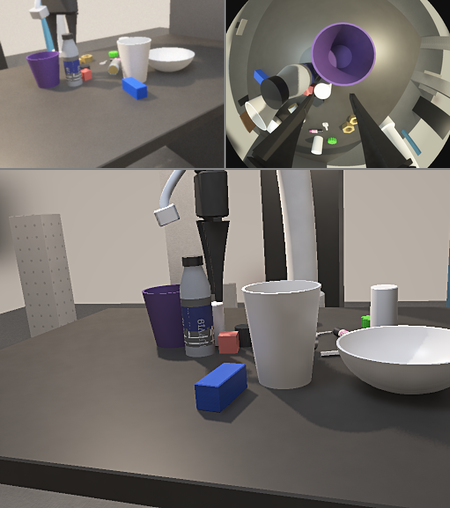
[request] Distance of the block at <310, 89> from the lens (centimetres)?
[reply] 17.2 cm
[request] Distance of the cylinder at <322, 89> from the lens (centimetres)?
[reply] 13.1 cm
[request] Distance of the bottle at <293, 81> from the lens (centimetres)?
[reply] 7.0 cm
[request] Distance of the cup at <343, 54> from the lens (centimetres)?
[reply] 17.2 cm
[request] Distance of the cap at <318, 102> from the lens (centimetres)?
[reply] 17.9 cm
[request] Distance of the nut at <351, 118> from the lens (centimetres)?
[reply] 21.6 cm
